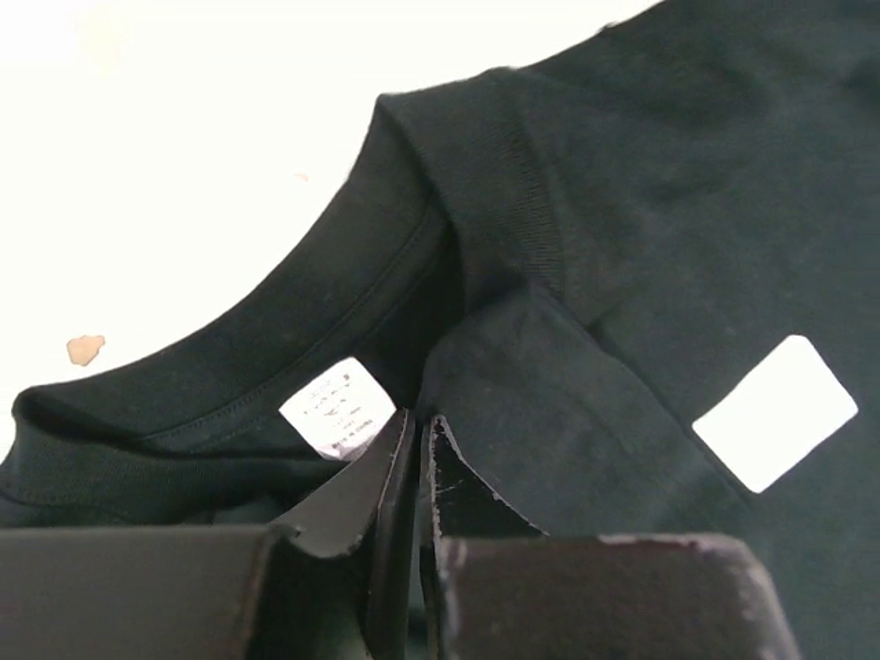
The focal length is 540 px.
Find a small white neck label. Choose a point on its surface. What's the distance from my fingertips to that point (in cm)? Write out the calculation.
Where the fingertips would meet: at (419, 423), depth ≈ 14.8 cm
Small white neck label: at (336, 404), depth ≈ 16.7 cm
Ahead = object depth - fingertip depth = 16.7 - 14.8 = 1.9 cm
Right of the fingertips ≈ -2.7 cm
Down from the fingertips ≈ -0.2 cm
Distance = sqrt(ahead^2 + right^2 + down^2) = sqrt(1.9^2 + (-2.7)^2 + (-0.2)^2) = 3.3 cm
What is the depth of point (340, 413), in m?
0.168
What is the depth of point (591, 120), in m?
0.131
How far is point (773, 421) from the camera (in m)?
0.200
